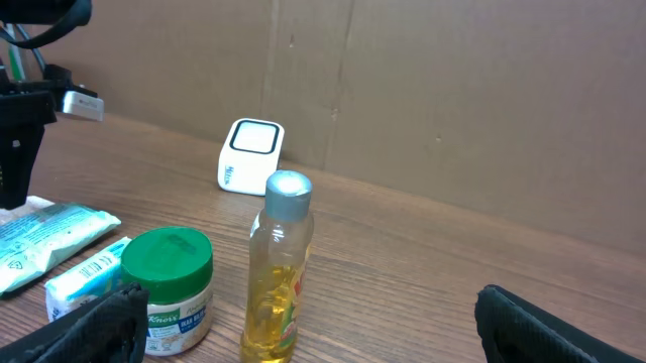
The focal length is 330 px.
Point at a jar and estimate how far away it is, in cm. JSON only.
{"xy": [167, 257], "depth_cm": 24.7}
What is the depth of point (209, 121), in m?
0.707
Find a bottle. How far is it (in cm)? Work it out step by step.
Pixel: (284, 223)
Edges: (250, 264), (304, 272)
Size in pixels = sqrt((304 - 250)^2 + (272 - 264)^2) = 55 px
Physical size: about 3.9 cm
Distance from the camera = focal length * physical size / size in pixels = 330 * 3.9 / 55 = 23.4 cm
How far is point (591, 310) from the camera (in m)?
0.398
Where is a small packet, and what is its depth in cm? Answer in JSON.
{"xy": [45, 236], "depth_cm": 32.9}
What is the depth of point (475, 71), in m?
0.523
